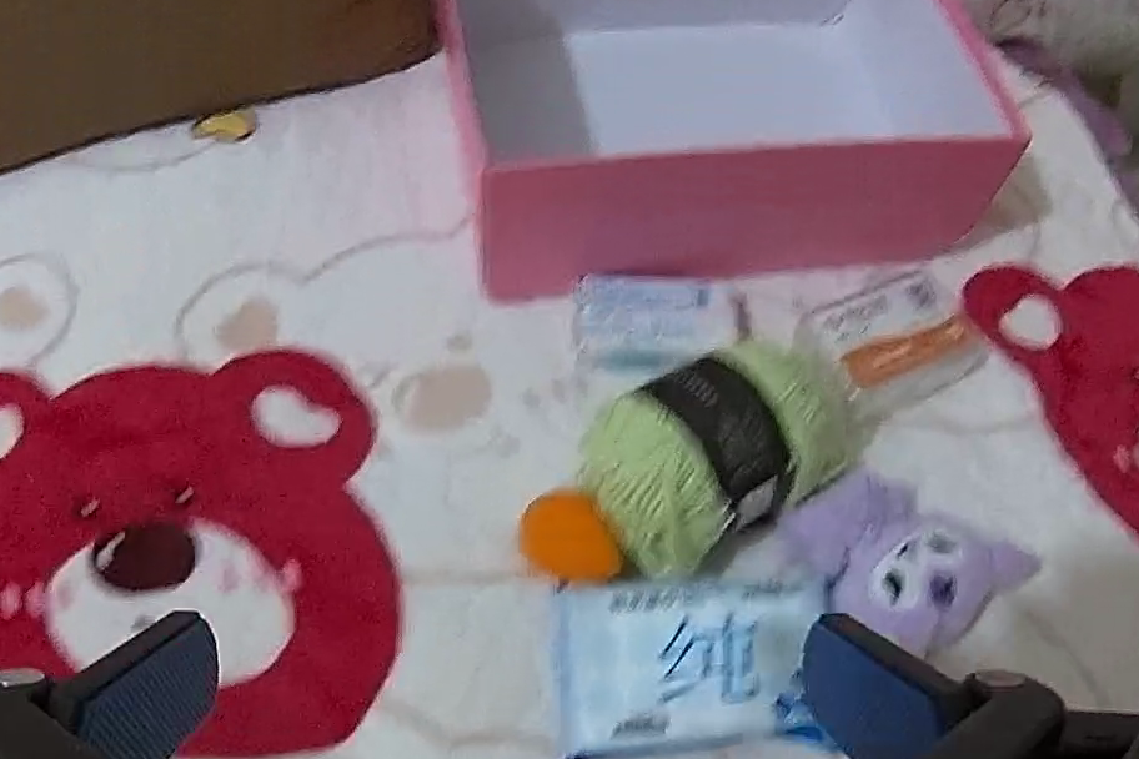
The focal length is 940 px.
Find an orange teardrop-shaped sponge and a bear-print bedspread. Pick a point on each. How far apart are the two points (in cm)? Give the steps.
Orange teardrop-shaped sponge: at (567, 538), depth ~ 39.2 cm
Bear-print bedspread: at (214, 370), depth ~ 46.3 cm
Gap across the image ~ 19.0 cm
Depth gap = 46.3 - 39.2 = 7.1 cm
Distance = sqrt(gap across the image**2 + depth gap**2) = sqrt(19.0**2 + 7.1**2) = 20.3 cm
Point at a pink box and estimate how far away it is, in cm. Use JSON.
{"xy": [685, 88], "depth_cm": 55.8}
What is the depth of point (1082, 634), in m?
0.386
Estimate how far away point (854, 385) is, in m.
0.431
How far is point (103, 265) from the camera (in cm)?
49.3
